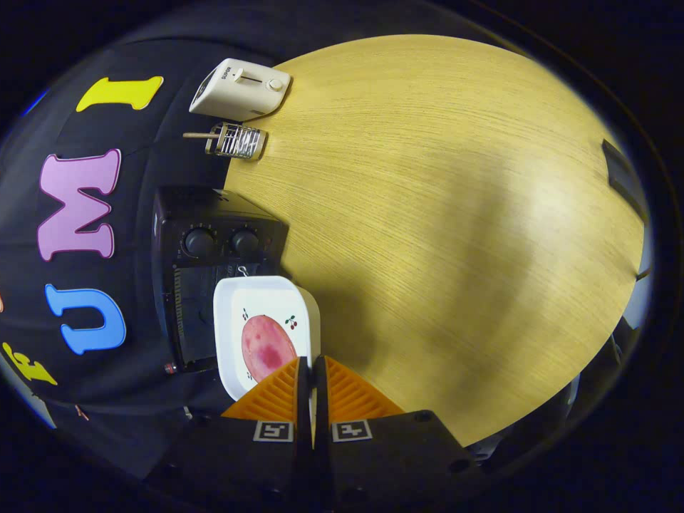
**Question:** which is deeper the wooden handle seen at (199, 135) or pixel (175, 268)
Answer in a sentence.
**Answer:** Of the wooden handle seen at (199, 135) and pixel (175, 268), the more distant from the viewpoint is the wooden handle seen at (199, 135).

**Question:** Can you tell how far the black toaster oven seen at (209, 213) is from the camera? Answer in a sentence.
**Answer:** Relative to the camera, the black toaster oven seen at (209, 213) sits at a depth of 0.258 m.

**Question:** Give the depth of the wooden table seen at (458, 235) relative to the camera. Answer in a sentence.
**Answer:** In this image, the depth of the wooden table seen at (458, 235) is roughly 0.205 m.

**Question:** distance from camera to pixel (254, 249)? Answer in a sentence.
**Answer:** As far as I can tell, pixel (254, 249) is 0.301 m from the camera.

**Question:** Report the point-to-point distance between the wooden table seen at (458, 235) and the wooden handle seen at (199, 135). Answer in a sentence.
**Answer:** A string stretched from the wooden table seen at (458, 235) to the wooden handle seen at (199, 135) would measure 0.479 m.

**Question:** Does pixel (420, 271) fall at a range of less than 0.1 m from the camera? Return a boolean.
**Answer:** false

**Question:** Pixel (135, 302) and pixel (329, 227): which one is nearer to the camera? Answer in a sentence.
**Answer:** In the comparison between pixel (135, 302) and pixel (329, 227), the closer to the camera is pixel (329, 227).

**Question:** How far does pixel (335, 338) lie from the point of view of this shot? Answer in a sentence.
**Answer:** Along the camera's viewing axis, pixel (335, 338) is 0.316 m out.

